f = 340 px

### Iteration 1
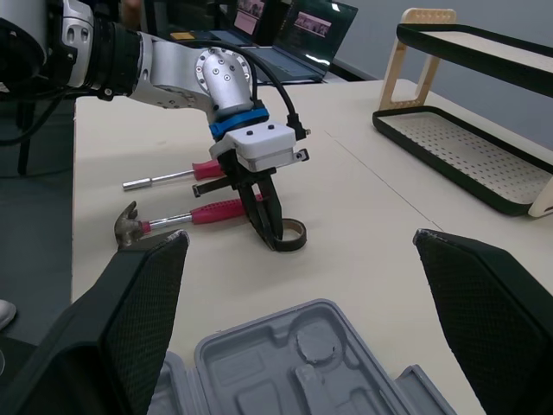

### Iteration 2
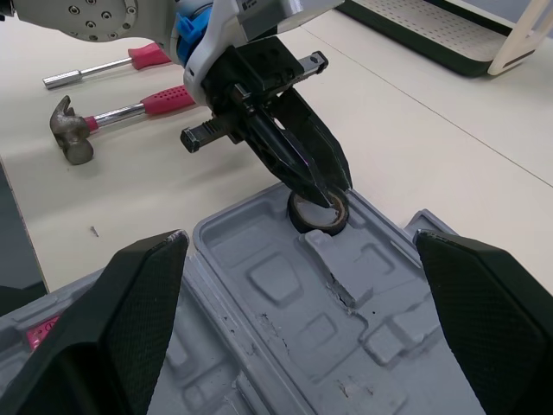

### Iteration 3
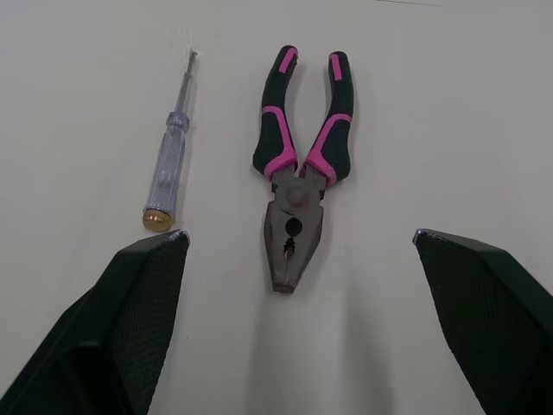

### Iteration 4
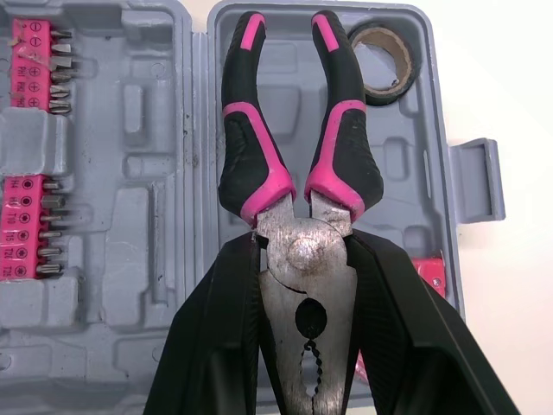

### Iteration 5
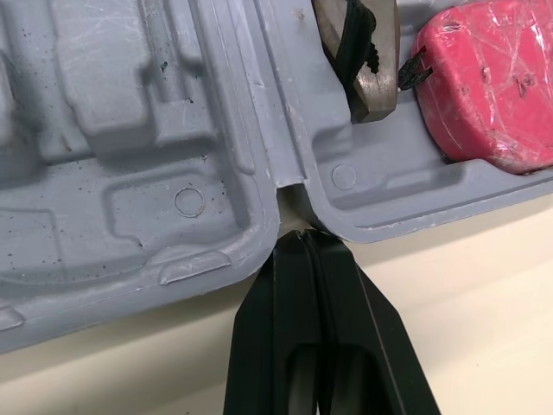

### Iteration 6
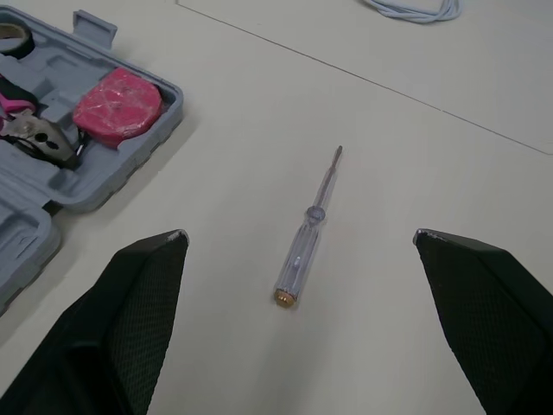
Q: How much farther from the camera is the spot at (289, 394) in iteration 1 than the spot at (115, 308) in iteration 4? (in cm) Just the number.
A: 8.1
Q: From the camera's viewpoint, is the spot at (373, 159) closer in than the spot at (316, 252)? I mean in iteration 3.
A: No
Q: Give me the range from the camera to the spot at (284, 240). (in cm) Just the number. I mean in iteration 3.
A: 14.7
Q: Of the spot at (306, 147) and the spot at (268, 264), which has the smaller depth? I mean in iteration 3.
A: spot at (268, 264)
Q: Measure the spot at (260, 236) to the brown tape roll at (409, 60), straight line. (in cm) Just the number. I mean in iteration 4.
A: 15.0
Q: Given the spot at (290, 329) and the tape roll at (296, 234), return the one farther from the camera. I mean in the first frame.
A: tape roll at (296, 234)
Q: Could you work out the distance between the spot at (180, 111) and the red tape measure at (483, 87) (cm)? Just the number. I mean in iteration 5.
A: 8.8
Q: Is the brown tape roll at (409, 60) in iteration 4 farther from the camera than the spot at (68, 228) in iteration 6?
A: No
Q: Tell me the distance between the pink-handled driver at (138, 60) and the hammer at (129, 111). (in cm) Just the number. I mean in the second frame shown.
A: 9.2
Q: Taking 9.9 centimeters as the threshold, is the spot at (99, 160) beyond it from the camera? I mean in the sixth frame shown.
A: Yes
